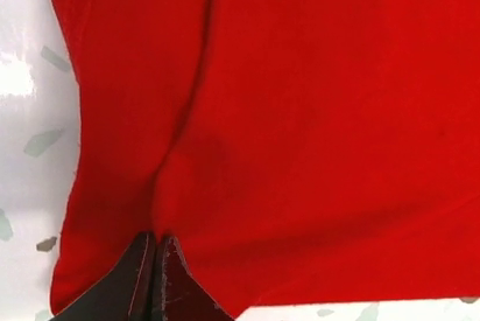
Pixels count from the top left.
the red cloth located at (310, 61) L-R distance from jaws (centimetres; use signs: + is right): 5.2
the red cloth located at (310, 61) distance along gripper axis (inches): 1.9
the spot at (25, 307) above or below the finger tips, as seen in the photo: below
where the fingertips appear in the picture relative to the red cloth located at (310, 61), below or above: below
